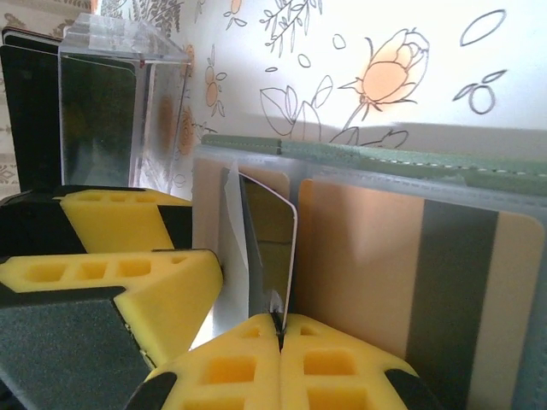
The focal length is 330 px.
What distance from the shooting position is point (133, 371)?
9.6cm

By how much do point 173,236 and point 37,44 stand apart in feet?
0.357

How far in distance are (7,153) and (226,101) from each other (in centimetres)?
54.0

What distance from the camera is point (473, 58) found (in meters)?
0.067

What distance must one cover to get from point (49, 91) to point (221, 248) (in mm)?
122

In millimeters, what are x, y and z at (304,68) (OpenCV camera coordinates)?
(9, -45, 109)

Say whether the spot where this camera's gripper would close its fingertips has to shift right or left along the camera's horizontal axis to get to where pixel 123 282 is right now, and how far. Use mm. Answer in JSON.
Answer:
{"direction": "left", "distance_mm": 45}

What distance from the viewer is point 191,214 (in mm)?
157

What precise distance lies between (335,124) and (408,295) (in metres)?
0.054

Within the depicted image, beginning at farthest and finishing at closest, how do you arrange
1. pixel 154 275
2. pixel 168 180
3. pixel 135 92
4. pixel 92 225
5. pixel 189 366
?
pixel 168 180 > pixel 135 92 > pixel 92 225 > pixel 154 275 > pixel 189 366

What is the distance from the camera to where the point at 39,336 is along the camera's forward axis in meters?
0.084

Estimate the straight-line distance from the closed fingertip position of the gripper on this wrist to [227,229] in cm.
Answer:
4.1

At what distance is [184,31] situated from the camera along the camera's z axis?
0.625 feet

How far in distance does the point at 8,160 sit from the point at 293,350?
0.629 metres

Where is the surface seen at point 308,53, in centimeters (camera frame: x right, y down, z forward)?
(1.1, -4.9, 10.6)

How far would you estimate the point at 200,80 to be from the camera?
0.581 ft

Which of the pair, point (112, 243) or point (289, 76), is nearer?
point (289, 76)

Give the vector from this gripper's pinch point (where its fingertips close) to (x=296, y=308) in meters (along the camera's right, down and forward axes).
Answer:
(0.005, -0.006, 0.001)

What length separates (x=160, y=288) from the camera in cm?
9.7

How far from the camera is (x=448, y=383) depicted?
63 mm

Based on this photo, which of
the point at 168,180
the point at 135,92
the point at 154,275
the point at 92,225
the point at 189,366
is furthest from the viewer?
the point at 168,180

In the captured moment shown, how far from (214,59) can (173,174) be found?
0.283 feet

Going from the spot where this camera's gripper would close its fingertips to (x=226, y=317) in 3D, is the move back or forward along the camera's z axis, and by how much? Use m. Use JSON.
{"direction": "forward", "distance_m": 0.033}

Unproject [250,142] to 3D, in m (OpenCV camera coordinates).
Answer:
(-0.010, -0.026, 0.139)

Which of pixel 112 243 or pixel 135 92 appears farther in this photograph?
pixel 135 92

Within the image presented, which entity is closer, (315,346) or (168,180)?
(315,346)

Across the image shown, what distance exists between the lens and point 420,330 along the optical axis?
0.066 meters
